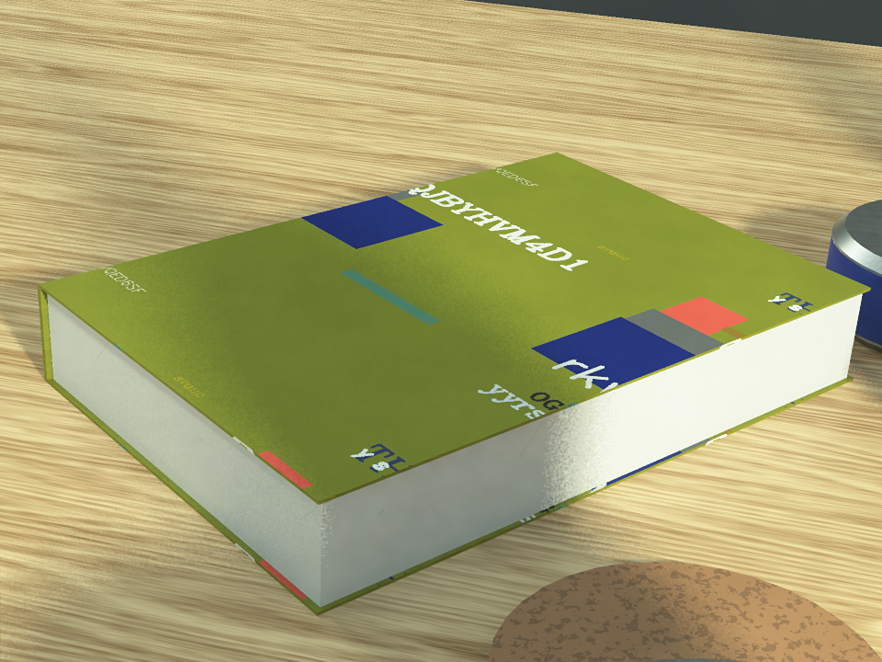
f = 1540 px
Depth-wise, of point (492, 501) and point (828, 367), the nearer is point (492, 501).
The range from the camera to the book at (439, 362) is 0.46 m.
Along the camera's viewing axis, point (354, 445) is 0.41 m out.
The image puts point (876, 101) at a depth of 0.82 m.
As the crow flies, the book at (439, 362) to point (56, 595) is 0.13 m.
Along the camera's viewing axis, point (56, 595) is 0.41 m out.
